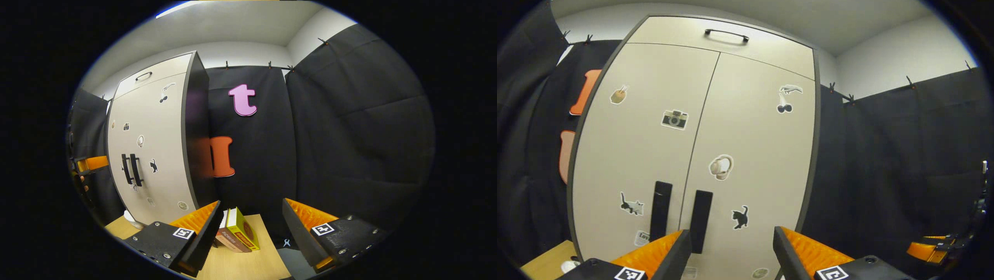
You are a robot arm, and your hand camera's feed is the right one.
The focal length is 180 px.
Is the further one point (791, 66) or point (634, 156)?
point (791, 66)

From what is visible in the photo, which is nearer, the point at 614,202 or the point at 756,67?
the point at 614,202

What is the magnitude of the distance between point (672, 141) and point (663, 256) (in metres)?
0.263

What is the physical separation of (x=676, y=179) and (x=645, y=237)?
0.516 feet

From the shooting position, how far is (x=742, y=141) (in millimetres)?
348

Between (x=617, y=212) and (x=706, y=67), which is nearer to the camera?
(x=617, y=212)

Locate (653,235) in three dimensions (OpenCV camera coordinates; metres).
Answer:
(-0.173, 0.205, 0.258)

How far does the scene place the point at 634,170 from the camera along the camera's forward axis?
28.3cm

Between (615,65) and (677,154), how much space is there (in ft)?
0.999

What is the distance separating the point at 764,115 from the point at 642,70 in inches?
11.89

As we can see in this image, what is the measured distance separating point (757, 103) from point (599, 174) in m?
0.376

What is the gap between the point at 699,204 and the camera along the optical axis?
0.292m

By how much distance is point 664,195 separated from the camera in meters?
0.280

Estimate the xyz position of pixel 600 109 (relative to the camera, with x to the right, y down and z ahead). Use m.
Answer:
(-0.306, -0.081, 0.281)

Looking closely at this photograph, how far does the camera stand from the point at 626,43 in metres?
0.325

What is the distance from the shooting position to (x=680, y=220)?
284 mm

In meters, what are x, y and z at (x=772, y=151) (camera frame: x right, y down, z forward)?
(0.056, 0.026, 0.365)

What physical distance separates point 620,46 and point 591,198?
42.7 centimetres

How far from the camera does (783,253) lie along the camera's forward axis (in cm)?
10.1

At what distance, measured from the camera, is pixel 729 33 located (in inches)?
16.52

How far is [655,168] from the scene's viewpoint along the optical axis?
29.6cm
